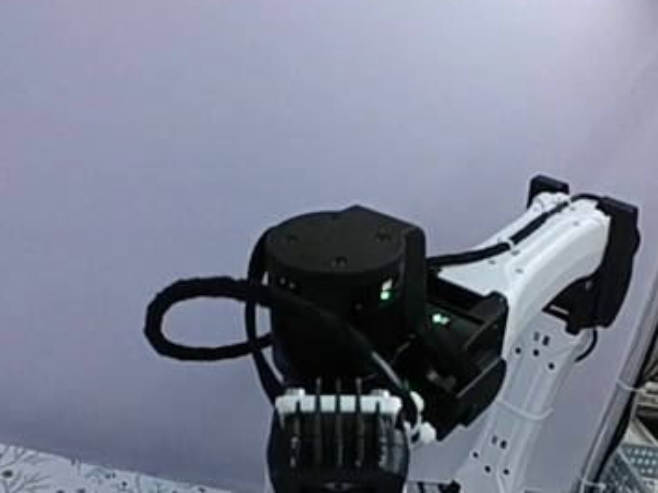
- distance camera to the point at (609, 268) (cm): 47.5
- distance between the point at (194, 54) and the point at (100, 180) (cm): 18.1
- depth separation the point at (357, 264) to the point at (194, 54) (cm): 43.8
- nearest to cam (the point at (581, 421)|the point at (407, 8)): point at (407, 8)
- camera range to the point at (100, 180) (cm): 70.6
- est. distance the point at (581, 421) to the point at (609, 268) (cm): 41.4
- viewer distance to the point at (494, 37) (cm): 67.9
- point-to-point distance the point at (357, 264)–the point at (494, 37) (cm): 53.5
